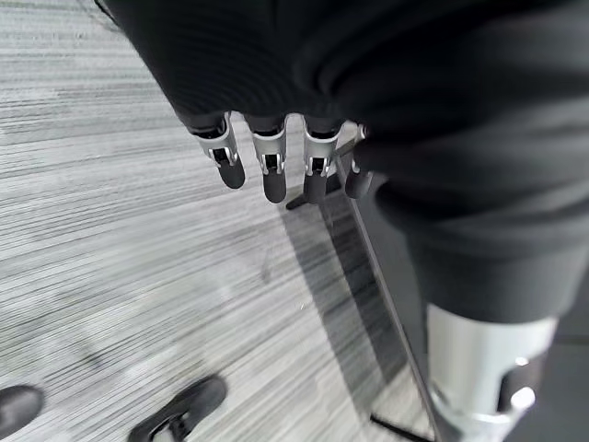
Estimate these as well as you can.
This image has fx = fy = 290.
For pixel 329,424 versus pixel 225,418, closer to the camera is pixel 225,418.
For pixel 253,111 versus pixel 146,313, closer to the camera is pixel 253,111.
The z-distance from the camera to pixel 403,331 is 61 centimetres.
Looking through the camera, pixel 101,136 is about 54 centimetres away.
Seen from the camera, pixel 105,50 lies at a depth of 56 centimetres.
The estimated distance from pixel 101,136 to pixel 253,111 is 60 centimetres.
